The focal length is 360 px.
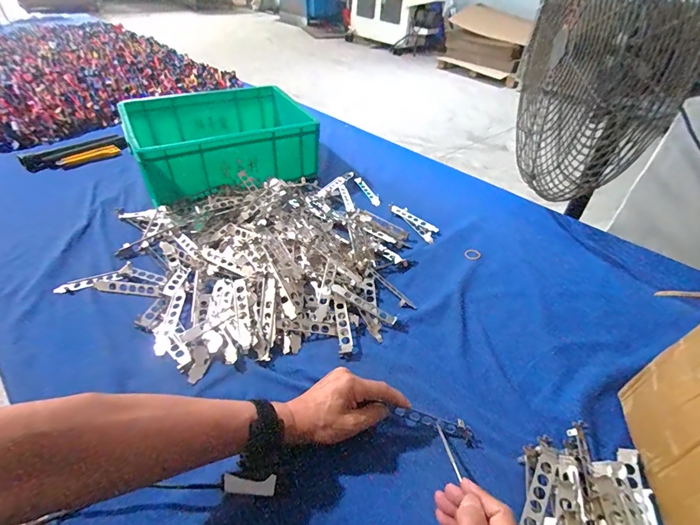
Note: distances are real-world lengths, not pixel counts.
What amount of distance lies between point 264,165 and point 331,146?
32.8 cm

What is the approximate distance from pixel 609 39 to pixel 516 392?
621mm

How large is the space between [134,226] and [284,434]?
1.908ft

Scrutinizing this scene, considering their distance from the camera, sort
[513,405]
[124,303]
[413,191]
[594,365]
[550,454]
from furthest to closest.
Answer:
[413,191]
[124,303]
[594,365]
[513,405]
[550,454]

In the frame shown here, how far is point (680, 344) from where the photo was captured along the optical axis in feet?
1.324

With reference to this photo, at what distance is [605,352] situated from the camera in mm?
555

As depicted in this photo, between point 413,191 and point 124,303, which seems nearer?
point 124,303

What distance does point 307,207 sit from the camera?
80.7 cm

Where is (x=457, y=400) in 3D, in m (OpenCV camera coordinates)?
(0.145, 0.186, 0.485)

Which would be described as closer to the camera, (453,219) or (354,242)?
(354,242)

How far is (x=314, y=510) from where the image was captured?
0.387 m

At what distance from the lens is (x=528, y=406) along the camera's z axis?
479 mm

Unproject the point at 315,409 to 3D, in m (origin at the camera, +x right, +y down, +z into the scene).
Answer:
(-0.038, 0.166, 0.406)

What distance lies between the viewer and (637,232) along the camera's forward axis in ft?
3.291

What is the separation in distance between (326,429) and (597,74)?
75.7cm

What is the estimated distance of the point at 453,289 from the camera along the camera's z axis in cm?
65.5

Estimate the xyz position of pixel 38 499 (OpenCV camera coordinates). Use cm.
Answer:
(-22.3, 16.9, 25.8)

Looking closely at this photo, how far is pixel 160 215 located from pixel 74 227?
166 mm

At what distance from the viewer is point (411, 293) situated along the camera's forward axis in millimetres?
640

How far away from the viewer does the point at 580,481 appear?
0.407 meters

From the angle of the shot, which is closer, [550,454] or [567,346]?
[550,454]

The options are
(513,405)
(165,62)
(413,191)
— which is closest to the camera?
(513,405)

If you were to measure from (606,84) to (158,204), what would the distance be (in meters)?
0.917
